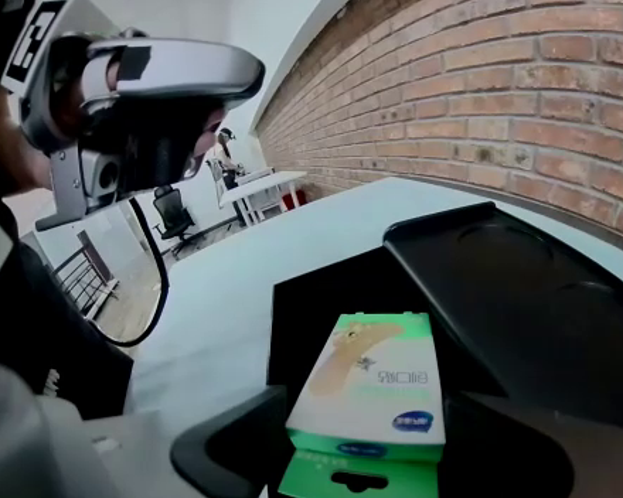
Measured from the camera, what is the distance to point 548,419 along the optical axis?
2.2 centimetres

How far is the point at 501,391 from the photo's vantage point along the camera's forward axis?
0.06 meters

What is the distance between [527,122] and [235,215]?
4104 millimetres

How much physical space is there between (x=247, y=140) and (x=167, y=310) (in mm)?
3682

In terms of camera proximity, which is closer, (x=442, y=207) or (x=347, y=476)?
(x=347, y=476)

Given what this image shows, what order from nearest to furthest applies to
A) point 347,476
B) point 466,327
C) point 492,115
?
point 347,476
point 466,327
point 492,115

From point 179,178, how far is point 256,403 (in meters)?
0.16

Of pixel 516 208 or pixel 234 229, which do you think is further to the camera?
pixel 234 229

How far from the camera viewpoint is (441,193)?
17.88 inches

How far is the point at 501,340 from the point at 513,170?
0.49 m

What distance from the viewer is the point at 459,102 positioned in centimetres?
40.5

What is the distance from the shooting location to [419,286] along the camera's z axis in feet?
0.43

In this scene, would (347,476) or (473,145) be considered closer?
(347,476)

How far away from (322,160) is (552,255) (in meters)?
1.42

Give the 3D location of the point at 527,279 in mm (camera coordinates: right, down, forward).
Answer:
(142, 15, 96)

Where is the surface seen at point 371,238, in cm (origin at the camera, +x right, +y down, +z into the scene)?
(10.0, -2.0, 35.2)

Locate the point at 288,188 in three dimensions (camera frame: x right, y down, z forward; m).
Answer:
(-0.208, -0.517, 1.890)

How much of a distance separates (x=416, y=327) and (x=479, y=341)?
1.42 inches

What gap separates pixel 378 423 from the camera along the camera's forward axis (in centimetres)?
6.2

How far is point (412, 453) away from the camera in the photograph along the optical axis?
0.164 feet

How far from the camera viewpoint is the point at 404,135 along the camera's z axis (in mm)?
636

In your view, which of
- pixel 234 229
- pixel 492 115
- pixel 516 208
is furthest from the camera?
pixel 234 229

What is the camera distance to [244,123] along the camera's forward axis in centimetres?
328.7
